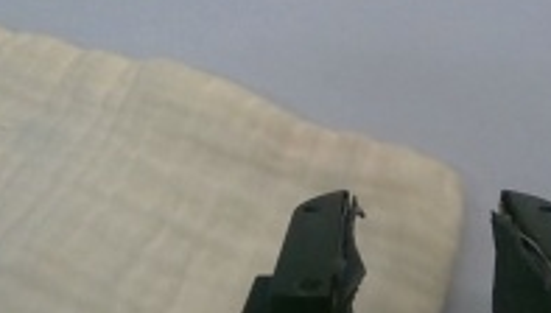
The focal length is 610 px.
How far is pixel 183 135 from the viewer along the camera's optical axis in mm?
166

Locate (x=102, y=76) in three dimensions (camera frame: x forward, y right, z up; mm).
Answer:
(186, -48, 22)

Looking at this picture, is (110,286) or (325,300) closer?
(325,300)

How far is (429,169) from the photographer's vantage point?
0.141 metres

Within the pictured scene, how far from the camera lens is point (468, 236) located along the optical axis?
5.05 inches

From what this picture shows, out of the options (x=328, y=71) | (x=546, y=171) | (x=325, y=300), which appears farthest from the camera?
(x=328, y=71)

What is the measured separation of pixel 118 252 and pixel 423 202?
72 mm

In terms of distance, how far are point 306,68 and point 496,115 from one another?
54 millimetres

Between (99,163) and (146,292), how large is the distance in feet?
0.138

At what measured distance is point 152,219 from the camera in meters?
0.151

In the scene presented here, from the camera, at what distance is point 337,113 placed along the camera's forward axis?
0.158 meters

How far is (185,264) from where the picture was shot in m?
0.141

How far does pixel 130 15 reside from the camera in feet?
0.660

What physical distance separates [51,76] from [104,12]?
0.028m

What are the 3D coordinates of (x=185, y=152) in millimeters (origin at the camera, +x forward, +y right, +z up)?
(162, -22, 1)

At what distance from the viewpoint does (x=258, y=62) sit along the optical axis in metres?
0.176

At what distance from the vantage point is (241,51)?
0.591 feet

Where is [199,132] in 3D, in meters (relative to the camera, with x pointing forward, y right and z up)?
(0.165, -0.019, 0.006)

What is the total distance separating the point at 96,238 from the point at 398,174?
7.3 cm

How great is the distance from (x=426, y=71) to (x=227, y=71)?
5.5 cm

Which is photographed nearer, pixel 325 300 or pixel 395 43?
pixel 325 300

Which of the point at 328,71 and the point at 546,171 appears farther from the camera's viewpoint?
the point at 328,71

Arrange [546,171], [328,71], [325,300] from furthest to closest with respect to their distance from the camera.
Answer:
[328,71] > [546,171] > [325,300]
